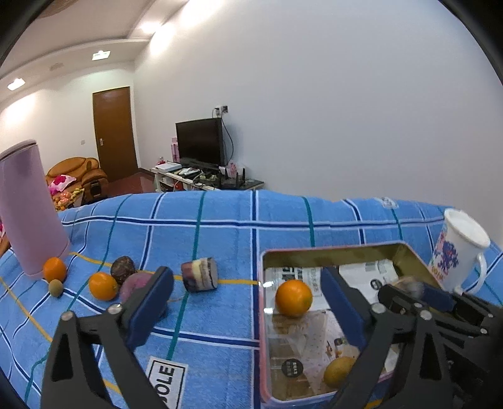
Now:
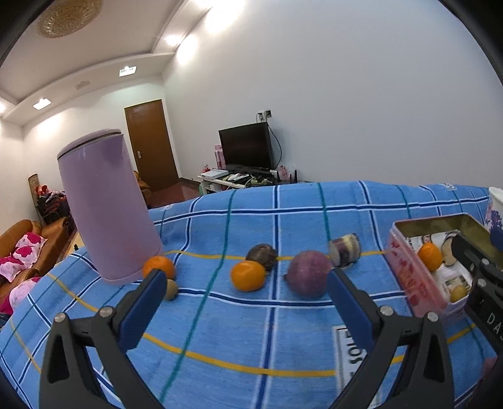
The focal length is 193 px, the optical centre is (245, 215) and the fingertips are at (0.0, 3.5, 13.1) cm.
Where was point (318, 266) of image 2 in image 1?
[135, 291]
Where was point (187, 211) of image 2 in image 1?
[89, 215]
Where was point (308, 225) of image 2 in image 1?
[178, 240]
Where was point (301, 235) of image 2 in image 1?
[169, 250]
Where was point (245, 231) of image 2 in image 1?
[123, 240]
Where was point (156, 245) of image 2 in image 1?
[62, 246]
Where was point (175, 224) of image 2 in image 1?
[80, 226]
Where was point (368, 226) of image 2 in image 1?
[246, 248]
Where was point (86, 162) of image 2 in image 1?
[5, 172]
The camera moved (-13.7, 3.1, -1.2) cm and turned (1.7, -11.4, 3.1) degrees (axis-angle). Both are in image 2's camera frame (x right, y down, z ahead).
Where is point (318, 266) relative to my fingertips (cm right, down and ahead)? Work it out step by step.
Match in image 1: (135, 291)
Lens distortion: too large to triangulate
Depth ≈ 17.6 cm
Right of the camera ≈ 7.1 cm
Down from the camera ≈ 5.1 cm
Offset = (right, down, depth) - fingertips = (7.1, 5.1, 17.6) - (0.0, 3.5, 13.1) = (7.1, 1.6, 4.5) cm
Would closing now pinch that exact spot? no
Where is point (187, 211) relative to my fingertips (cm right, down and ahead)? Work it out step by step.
Match in image 1: (89, 215)
Lens distortion: too large to triangulate
Depth ≈ 35.7 cm
Right of the camera ≈ -11.2 cm
Down from the camera ≈ -0.6 cm
Offset = (right, down, depth) - fingertips = (-11.2, -0.6, 35.7) - (0.0, 3.5, 13.1) = (-11.2, -4.1, 22.6) cm
Would closing now pinch that exact spot? no
